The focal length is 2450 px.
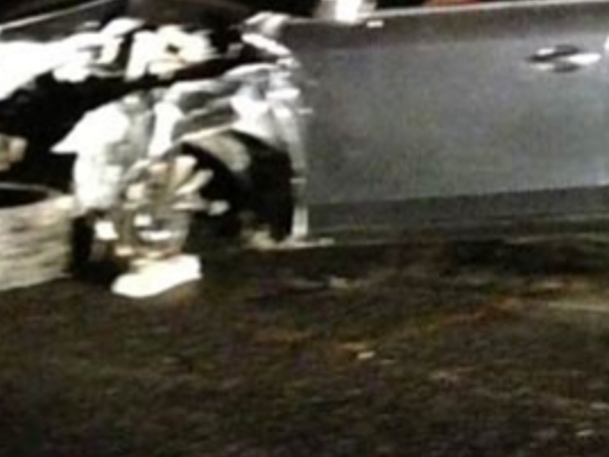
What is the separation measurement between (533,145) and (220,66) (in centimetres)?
109

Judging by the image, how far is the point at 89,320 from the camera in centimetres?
786

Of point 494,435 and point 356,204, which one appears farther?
point 356,204

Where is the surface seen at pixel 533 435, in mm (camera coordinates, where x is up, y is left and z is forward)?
(-553, -609, 6521)

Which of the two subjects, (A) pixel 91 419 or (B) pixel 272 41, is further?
(B) pixel 272 41

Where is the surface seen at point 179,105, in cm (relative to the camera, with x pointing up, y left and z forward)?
(41, 41, 813)

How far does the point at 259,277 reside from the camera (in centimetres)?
841

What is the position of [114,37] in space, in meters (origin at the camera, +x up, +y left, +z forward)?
(0.68, 0.67, 8.70)

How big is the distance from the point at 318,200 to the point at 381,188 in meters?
0.22

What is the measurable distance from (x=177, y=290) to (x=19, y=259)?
53cm

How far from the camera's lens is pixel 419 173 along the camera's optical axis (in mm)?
8081

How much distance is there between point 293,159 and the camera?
26.7ft

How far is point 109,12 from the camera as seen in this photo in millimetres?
8750

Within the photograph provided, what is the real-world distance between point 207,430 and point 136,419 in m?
0.23

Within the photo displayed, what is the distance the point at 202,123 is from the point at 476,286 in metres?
1.07

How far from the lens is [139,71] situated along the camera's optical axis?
8.53 meters

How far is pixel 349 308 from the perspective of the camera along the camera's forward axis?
7972 mm

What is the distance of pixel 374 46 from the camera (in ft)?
26.4

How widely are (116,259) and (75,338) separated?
0.76 meters

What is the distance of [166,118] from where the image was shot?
8.13 m

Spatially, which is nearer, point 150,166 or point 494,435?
point 494,435
